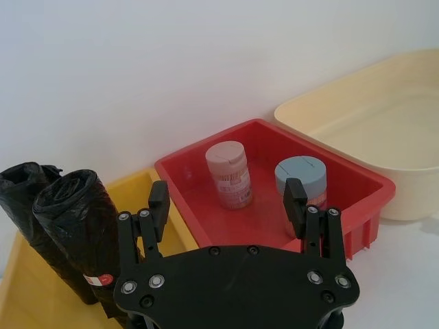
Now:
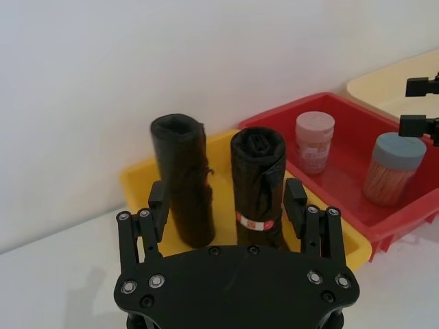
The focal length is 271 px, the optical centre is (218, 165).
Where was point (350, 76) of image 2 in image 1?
[284, 99]
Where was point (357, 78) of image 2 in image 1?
[290, 100]
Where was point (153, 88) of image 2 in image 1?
[38, 137]
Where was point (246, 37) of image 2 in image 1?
[139, 75]
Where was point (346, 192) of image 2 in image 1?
[267, 227]
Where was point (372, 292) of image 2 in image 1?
out of view
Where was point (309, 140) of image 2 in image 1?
[218, 172]
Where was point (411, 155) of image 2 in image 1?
[307, 180]
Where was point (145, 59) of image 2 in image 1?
[19, 110]
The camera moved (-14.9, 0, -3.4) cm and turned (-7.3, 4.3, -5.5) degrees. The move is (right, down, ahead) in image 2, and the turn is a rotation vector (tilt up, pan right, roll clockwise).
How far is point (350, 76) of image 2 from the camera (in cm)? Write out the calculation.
Match in image 1: (284, 99)
Lens distortion: small
With the camera's turn undone = (284, 99) rotated by (7.3, -4.3, 5.5) degrees = (273, 68)
Disparity in x = 273 - 350 = -77 px
Pixels from centre = 273 - 218 = 55 px
Depth = (focal length * move right - pixels from centre * move ahead) / disparity = (271 * (-14.9) - 55 * (-3.4)) / (-77) = (-4037.9 - (-187)) / (-77) = -3850.9 / (-77) = 50.0 cm
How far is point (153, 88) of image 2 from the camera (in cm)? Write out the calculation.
Match in image 1: (38, 137)
Lens distortion: small
With the camera's turn undone = (38, 137) rotated by (7.3, -4.3, 5.5) degrees = (7, 79)
Disparity in x = 7 - 153 = -146 px
Pixels from centre = 7 - 218 = -211 px
Depth = (focal length * move right - pixels from centre * move ahead) / disparity = (271 * (-14.9) - (-211) * (-3.4)) / (-146) = (-4037.9 - 717.4) / (-146) = -4755.3 / (-146) = 32.6 cm
